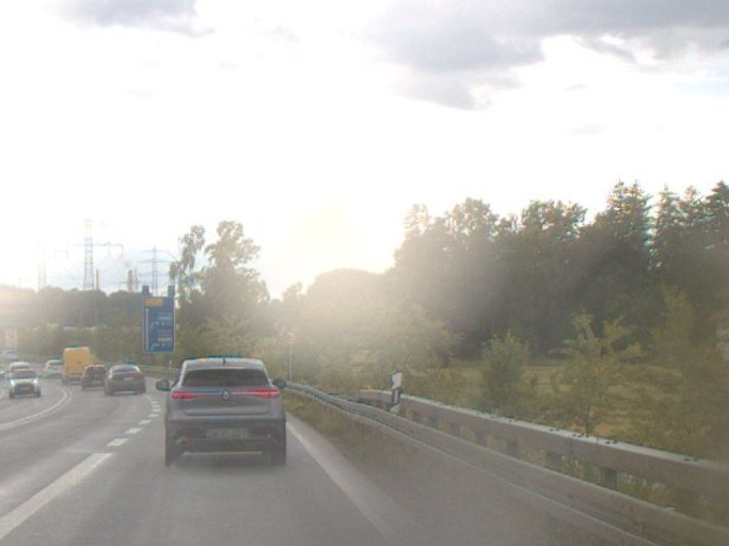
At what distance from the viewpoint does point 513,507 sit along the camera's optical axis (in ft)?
44.7

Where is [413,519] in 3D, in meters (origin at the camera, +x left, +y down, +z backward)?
(-0.46, 2.22, -16.26)

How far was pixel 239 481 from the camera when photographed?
21016 millimetres

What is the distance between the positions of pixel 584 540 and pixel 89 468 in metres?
12.3

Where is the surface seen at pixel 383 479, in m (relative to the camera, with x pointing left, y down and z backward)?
(-0.24, 2.49, -21.79)

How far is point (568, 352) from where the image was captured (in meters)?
53.2

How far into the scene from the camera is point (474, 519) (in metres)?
16.0

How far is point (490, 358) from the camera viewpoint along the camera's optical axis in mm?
63426

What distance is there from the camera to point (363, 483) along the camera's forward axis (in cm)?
2042

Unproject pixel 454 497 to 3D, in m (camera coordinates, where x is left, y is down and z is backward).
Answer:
(-0.95, 2.28, -18.41)

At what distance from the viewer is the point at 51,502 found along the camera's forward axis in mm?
18060

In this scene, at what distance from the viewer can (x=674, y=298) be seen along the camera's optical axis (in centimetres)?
4268

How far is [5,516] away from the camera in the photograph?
53.6 ft

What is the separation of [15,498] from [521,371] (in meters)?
45.4

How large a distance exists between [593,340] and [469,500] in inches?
1505
